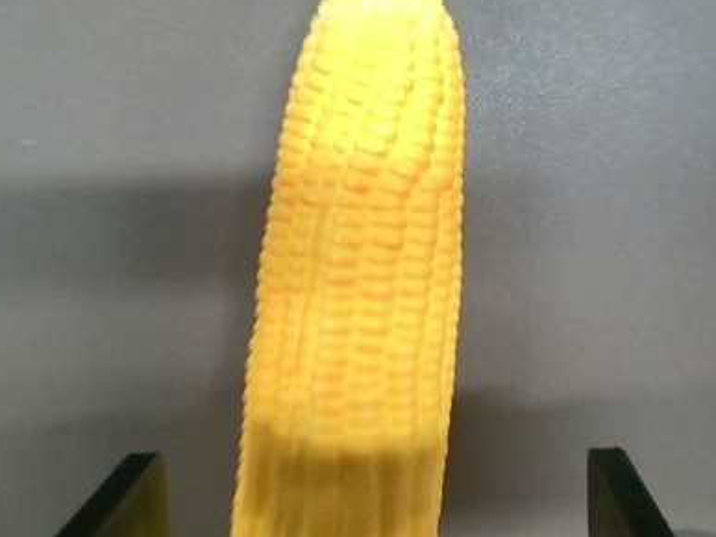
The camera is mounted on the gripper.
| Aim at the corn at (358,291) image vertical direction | up |
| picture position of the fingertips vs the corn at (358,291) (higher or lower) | lower |
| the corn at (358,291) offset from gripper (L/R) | left 0.3 cm |
